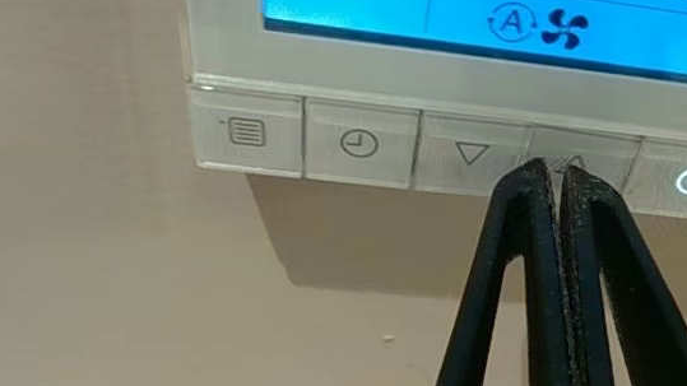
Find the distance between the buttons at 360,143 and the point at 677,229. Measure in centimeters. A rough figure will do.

About 7 centimeters apart.

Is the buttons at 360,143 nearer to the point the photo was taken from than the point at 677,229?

yes

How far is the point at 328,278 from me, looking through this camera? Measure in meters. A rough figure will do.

Maybe 0.17 meters.

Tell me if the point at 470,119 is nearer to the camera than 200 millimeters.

yes

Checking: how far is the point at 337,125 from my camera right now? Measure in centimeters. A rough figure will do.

The camera is 12 centimeters from the point at 337,125.

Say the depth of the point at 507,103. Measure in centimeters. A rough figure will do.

About 11 centimeters.

